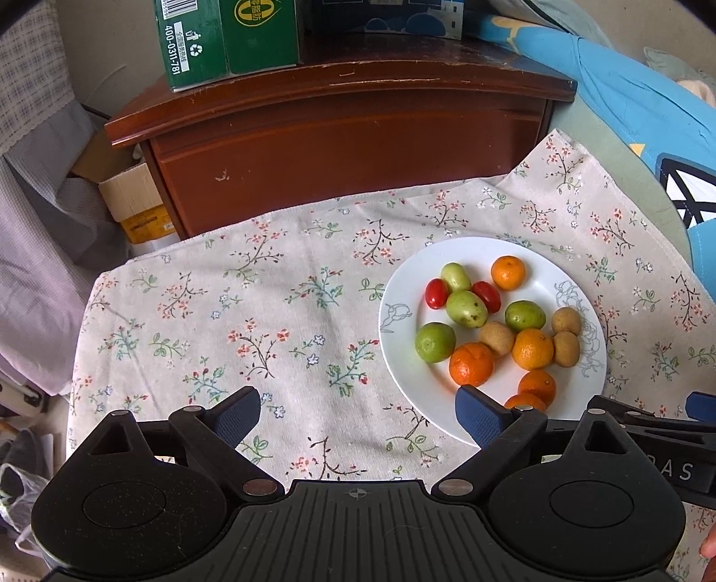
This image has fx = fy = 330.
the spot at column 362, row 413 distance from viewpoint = 0.231 m
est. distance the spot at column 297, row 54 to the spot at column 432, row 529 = 0.298 m
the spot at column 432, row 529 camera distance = 0.048 m
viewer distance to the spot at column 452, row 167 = 0.354 m
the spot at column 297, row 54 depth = 0.208 m
